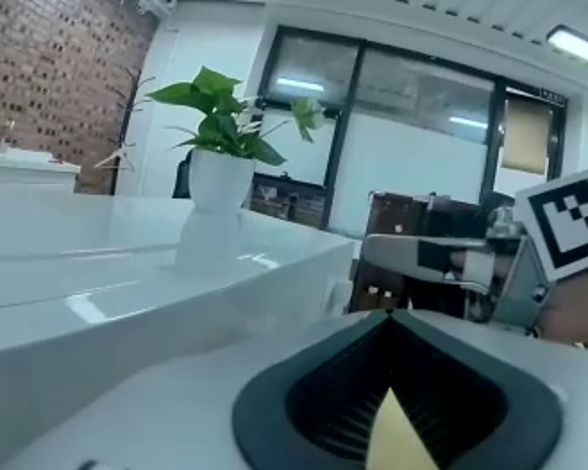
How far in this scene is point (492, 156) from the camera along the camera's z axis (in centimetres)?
215.3

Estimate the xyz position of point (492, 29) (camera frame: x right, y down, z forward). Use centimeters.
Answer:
(174.4, -197.1, 161.2)

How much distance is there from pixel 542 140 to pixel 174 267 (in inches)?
131.20

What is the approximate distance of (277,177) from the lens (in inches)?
108.53

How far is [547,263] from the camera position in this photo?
0.112m

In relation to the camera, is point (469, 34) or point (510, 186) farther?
point (510, 186)

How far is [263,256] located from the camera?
0.256 metres

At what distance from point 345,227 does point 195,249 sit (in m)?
2.522

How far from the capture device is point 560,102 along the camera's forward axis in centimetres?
175.0

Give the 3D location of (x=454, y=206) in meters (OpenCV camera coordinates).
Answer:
(0.792, -0.127, 1.183)

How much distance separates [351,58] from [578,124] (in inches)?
102.84

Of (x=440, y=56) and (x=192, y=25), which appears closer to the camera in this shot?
(x=440, y=56)

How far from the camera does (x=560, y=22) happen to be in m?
1.084

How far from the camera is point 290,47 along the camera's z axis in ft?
8.371

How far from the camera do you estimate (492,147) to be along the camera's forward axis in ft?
7.000

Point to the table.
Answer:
(97, 285)

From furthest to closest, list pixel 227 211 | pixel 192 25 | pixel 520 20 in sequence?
pixel 192 25, pixel 520 20, pixel 227 211

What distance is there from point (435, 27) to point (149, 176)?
314.6cm
